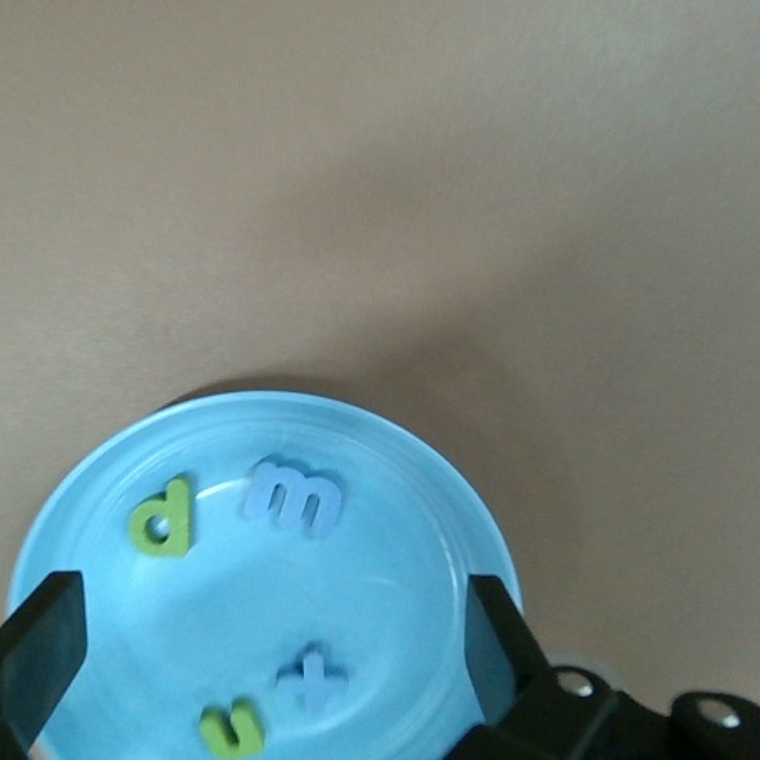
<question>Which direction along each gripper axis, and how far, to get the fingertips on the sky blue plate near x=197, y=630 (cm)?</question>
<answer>left: 4.0 cm, down: 5.9 cm, forward: 10.4 cm</answer>
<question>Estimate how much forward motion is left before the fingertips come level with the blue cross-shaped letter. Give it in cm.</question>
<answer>about 10.2 cm</answer>
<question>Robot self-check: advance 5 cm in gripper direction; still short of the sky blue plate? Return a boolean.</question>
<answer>true</answer>
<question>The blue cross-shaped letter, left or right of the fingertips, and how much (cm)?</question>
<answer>right: 0.9 cm</answer>
